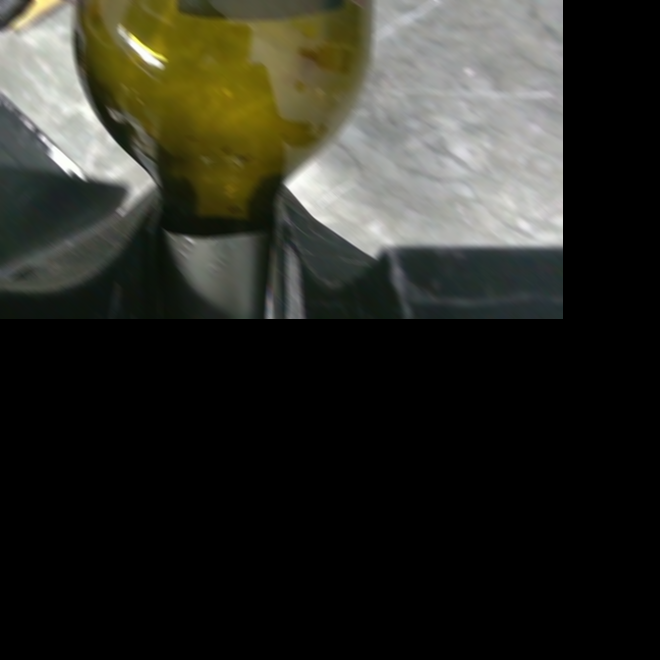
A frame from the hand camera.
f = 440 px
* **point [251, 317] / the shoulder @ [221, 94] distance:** 6 cm
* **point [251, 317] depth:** 11 cm
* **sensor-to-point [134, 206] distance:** 11 cm
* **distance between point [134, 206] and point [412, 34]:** 23 cm
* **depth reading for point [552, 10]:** 27 cm
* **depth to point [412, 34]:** 29 cm
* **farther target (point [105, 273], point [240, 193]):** Point [240, 193]
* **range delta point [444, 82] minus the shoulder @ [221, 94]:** 20 cm
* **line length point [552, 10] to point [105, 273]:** 29 cm
